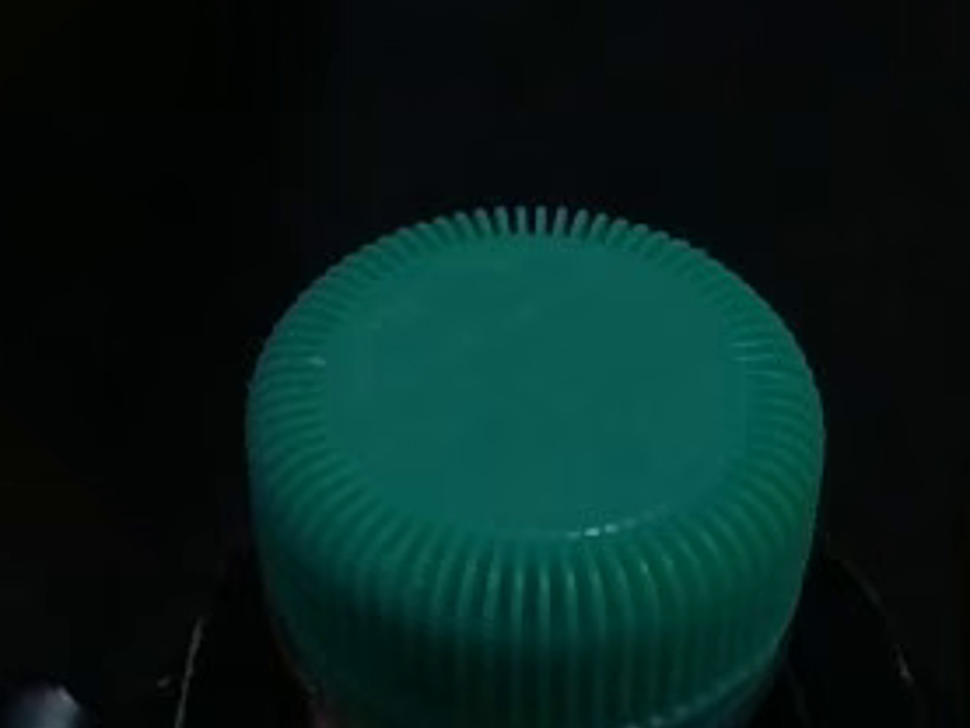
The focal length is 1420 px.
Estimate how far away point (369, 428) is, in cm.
6.8
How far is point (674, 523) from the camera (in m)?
0.064
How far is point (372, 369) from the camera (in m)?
0.071
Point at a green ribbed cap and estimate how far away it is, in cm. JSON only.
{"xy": [541, 428], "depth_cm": 6.8}
